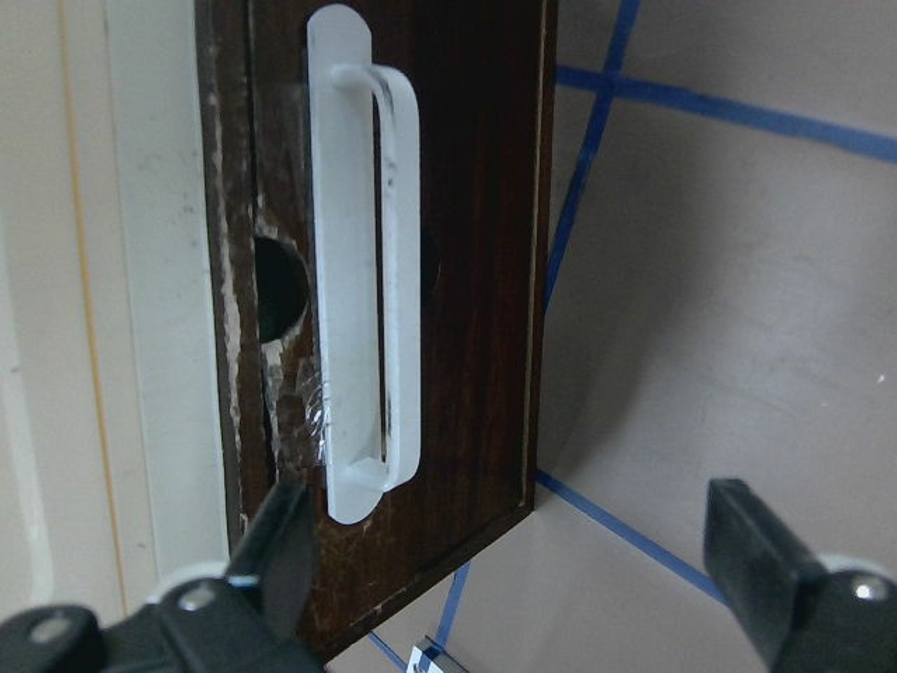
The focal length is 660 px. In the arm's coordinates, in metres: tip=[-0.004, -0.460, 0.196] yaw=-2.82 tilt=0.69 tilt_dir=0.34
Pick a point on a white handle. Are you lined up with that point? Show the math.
White handle: at (344, 77)
Spot straight below the gripper: (769, 340)
Gap right in the picture ≈ -0.099 m
Gap up in the picture ≈ 0.111 m
Picture right, in the arm's axes = (cos(yaw), sin(yaw)) = (cos(-2.82), sin(-2.82)) = (-0.949, -0.316)
Picture up, in the arm's axes = (-sin(yaw), cos(yaw)) = (0.316, -0.949)
Move = gap right · picture right + gap up · picture up = -0.099 · (-0.949, -0.316) + 0.111 · (0.316, -0.949) = (0.129, -0.074) m
Target = tip + move = (-0.004, -0.460) + (0.129, -0.074) = (0.125, -0.534) m
Length of the move = √(0.129² + (-0.074)²) = 0.149 m
Lined up (within 0.02 m)? 0.149 ≥ 0.02, so no
